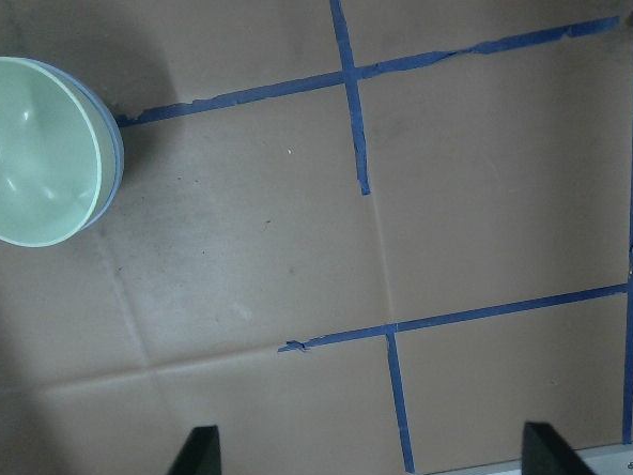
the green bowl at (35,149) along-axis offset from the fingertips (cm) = 26.7
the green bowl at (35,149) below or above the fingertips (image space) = above
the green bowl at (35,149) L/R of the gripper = left
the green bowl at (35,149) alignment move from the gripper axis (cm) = left: 26.1, up: 12.4
